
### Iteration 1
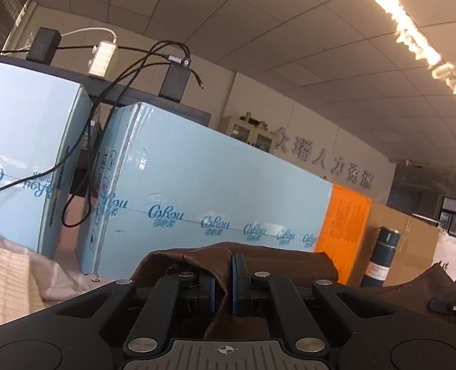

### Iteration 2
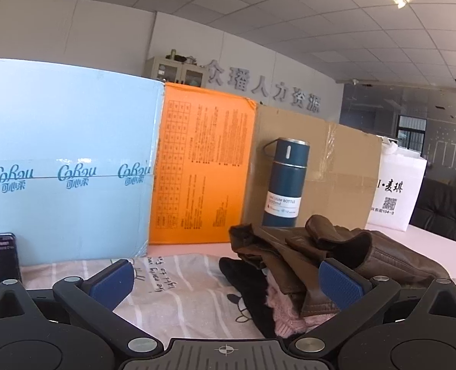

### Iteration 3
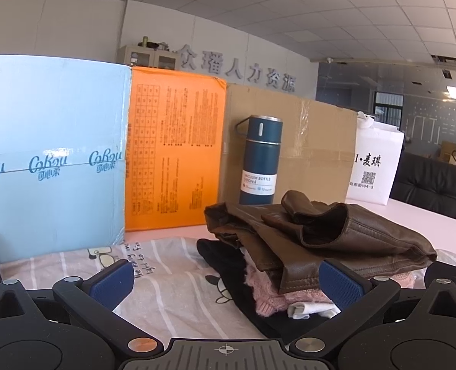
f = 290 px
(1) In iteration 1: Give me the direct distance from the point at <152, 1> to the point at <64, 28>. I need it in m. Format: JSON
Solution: {"value_m": 1.6}
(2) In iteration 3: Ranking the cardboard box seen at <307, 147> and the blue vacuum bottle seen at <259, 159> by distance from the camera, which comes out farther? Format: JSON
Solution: {"value": "cardboard box"}
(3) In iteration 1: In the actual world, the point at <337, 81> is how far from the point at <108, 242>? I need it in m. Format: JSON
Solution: {"value_m": 3.8}
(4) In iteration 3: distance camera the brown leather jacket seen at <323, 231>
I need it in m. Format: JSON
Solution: {"value_m": 0.3}
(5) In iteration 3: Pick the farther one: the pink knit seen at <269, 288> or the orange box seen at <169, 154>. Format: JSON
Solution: {"value": "orange box"}
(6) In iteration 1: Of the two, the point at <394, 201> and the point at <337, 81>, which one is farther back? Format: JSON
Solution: {"value": "point at <394, 201>"}
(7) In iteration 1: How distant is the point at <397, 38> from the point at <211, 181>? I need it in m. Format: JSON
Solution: {"value_m": 2.7}
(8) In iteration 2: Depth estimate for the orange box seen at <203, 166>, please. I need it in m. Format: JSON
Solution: {"value_m": 0.5}
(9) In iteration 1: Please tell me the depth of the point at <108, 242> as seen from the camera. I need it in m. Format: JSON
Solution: {"value_m": 0.4}
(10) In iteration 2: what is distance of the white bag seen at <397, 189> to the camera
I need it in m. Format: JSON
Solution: {"value_m": 0.8}
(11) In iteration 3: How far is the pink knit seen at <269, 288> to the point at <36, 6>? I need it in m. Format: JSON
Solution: {"value_m": 4.3}
